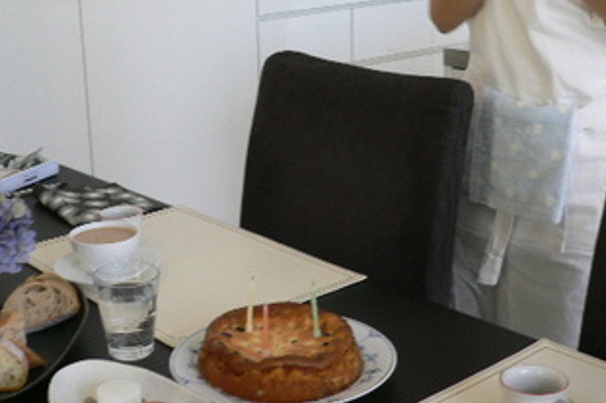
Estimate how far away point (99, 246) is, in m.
1.373
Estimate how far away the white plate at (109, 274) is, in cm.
141.5
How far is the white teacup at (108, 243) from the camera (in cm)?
140.4
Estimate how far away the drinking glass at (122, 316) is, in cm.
117.2
